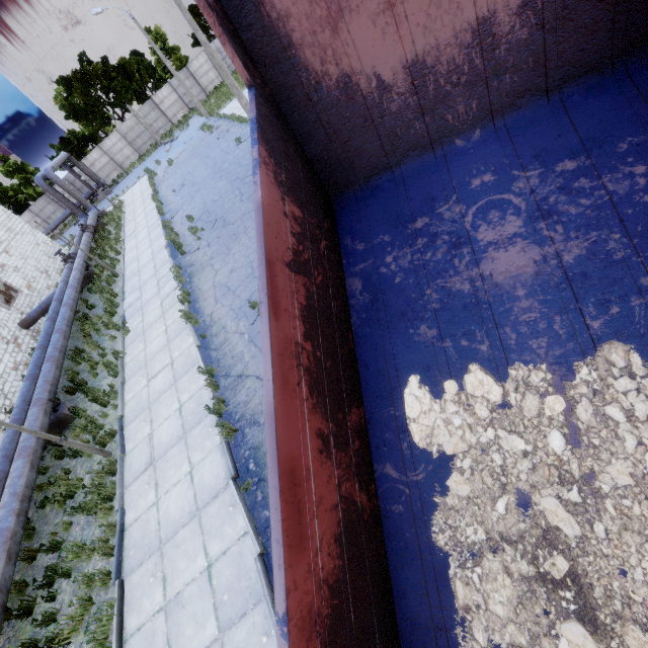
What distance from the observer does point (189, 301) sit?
1159cm

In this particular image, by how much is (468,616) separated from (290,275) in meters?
2.70

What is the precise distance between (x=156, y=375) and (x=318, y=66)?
9.71m

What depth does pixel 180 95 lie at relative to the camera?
134 feet

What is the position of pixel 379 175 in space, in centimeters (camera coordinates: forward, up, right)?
(347, 159, 59)

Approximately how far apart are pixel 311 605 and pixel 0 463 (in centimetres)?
1225

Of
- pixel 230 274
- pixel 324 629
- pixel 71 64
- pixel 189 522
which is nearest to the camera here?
pixel 324 629

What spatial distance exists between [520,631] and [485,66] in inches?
165

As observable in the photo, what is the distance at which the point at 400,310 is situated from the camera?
3.06m

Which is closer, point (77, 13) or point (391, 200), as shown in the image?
point (391, 200)

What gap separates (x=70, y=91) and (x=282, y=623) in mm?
53363

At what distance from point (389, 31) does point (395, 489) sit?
3.74 meters

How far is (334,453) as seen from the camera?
7.56 ft

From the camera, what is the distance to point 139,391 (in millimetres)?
10086

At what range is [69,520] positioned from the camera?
8281 mm

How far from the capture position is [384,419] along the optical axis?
289cm

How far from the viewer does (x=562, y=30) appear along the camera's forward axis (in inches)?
98.8

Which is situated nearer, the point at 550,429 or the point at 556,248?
the point at 550,429

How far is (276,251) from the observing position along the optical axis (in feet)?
7.63

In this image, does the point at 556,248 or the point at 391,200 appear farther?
the point at 391,200

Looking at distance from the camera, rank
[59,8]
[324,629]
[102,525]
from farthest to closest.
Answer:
[59,8] > [102,525] > [324,629]

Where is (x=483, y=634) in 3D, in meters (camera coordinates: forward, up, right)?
(2.19, -2.09, 1.08)

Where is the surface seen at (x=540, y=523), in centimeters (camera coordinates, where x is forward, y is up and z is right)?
(218, -135, 145)
